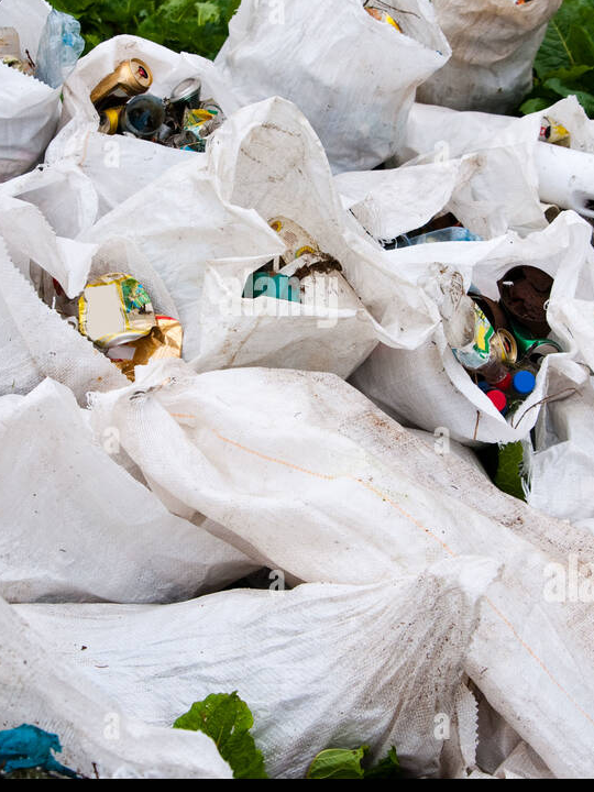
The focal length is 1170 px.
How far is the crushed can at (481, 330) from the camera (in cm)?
197.8
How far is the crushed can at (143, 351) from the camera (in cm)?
191.8
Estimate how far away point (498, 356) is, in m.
2.061
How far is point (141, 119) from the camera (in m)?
2.373
